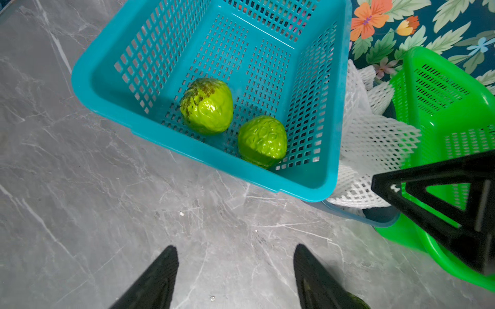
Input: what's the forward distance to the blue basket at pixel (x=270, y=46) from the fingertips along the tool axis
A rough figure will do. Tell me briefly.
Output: That'd be 351 millimeters.
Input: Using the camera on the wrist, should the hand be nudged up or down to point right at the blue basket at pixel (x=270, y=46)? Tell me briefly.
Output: Up, toward the blue basket at pixel (x=270, y=46).
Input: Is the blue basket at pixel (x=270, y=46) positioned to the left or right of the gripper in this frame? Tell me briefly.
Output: The blue basket at pixel (x=270, y=46)? right.
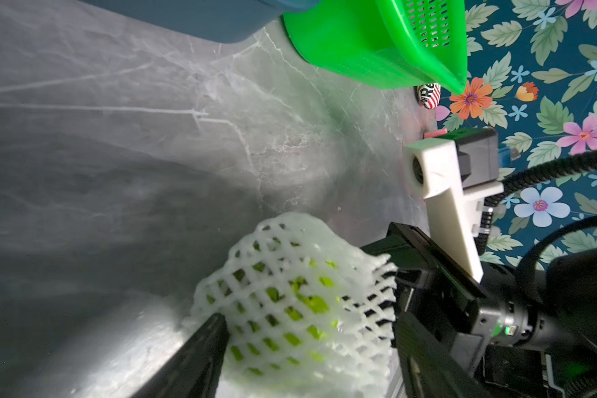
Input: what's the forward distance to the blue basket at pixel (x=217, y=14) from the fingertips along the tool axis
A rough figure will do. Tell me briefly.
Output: That'd be 75 millimeters.
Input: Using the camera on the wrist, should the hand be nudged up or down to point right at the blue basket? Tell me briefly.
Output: Up, toward the blue basket.
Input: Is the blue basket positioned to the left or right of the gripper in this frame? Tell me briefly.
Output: The blue basket? left.
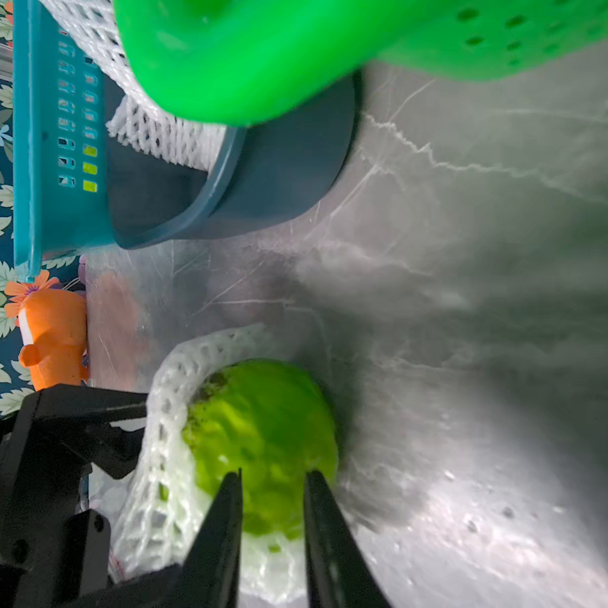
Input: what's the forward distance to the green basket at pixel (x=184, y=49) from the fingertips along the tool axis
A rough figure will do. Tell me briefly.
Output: That'd be 17 millimeters.
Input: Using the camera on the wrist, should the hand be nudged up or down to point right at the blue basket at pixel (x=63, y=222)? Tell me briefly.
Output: Up, toward the blue basket at pixel (x=63, y=222).
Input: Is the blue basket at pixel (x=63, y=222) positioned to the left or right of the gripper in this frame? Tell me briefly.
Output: The blue basket at pixel (x=63, y=222)? left.
